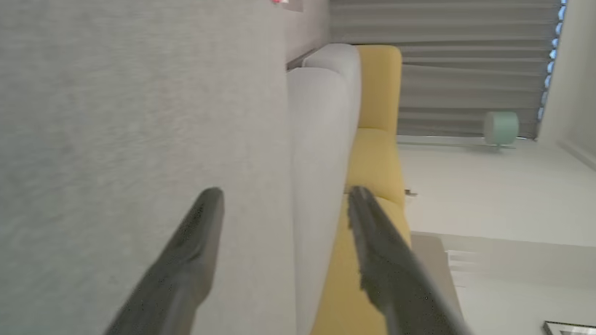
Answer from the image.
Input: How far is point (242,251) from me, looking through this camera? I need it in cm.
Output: About 26.9 cm.
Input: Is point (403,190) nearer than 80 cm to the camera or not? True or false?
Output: False.
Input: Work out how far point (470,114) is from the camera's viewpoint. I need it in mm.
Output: About 3624 mm.
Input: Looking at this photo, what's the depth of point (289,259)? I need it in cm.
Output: About 44.1 cm.
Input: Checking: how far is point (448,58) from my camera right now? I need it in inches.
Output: About 136.2 in.
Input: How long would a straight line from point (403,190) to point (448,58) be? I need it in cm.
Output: About 211.6 cm.
